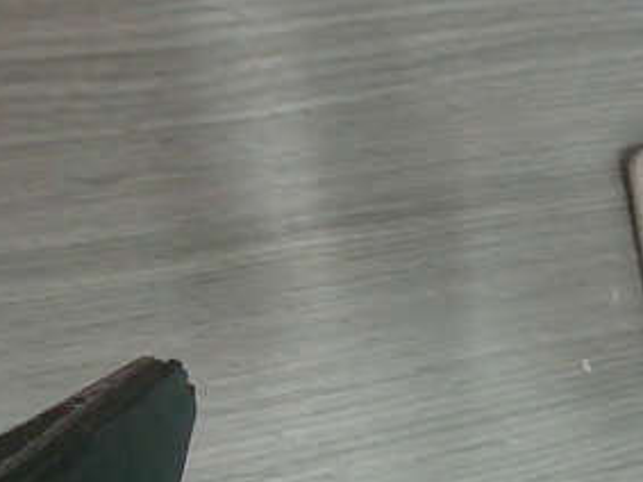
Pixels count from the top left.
depth from camera for point (x=46, y=323) approximately 24 centimetres
Distance of point (x=557, y=478) from the lens? approximately 27 centimetres
What's the range from the camera to point (x=139, y=139)? approximately 24 centimetres
Say the depth of point (x=226, y=194). approximately 24 centimetres
What depth would a depth sensor at the camera report for point (x=194, y=137)? approximately 24 centimetres
